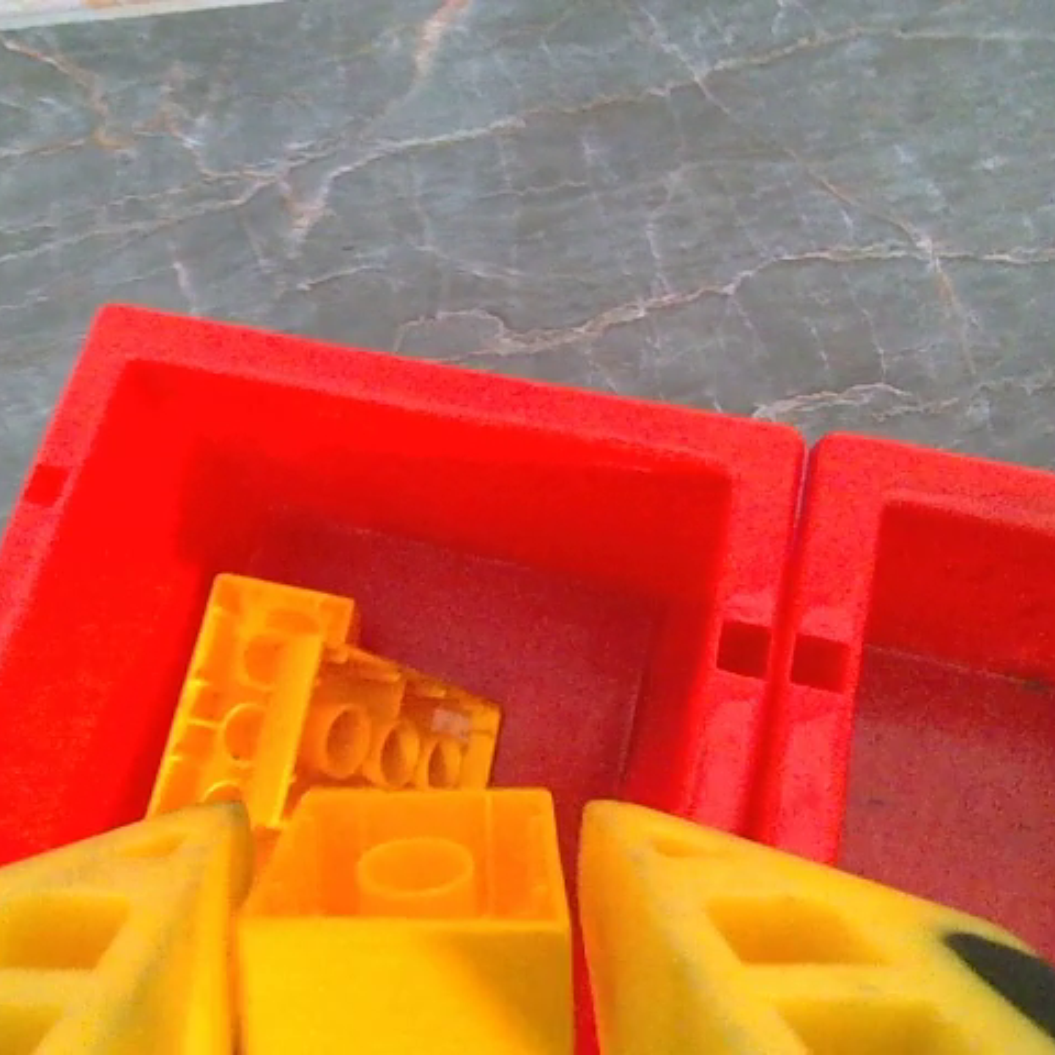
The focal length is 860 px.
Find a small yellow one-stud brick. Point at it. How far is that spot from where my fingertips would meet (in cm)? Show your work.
Where the fingertips would meet: at (419, 843), depth ≈ 9.3 cm
Small yellow one-stud brick: at (403, 924), depth ≈ 8.1 cm
Forward = object depth - fingertip depth = 8.1 - 9.3 = -1.2 cm
Right of the fingertips ≈ -0.2 cm
Down from the fingertips ≈ 0.3 cm
Total distance = √(forward² + right² + down²) = √((-1.2)² + (-0.2)² + 0.3²) = 1.3 cm
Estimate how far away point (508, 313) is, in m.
0.228
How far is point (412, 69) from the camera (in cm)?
26.0
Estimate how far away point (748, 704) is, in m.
0.115
